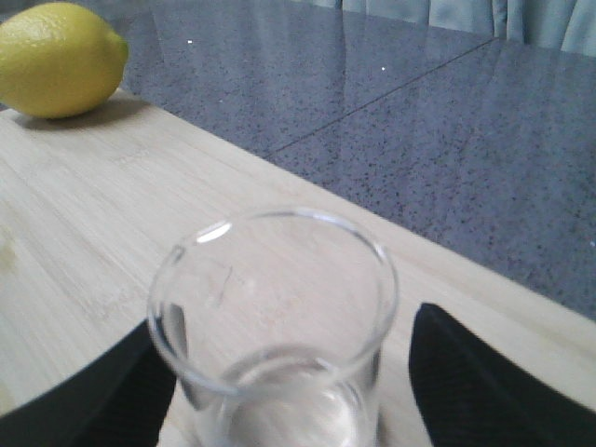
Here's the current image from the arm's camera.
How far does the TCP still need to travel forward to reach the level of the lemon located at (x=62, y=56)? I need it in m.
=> 0.181 metres
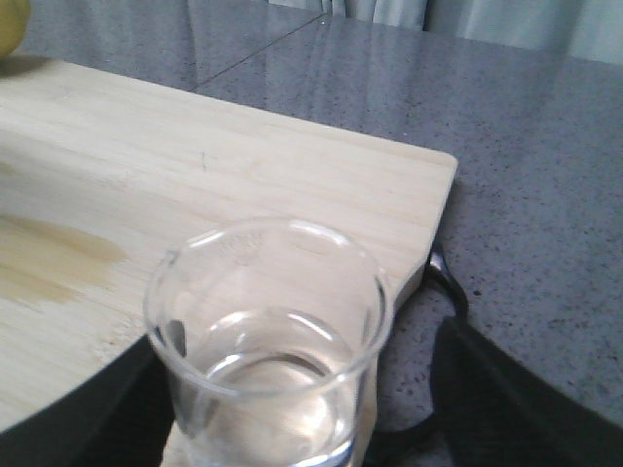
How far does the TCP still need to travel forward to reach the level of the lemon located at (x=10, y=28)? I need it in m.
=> 0.246 metres
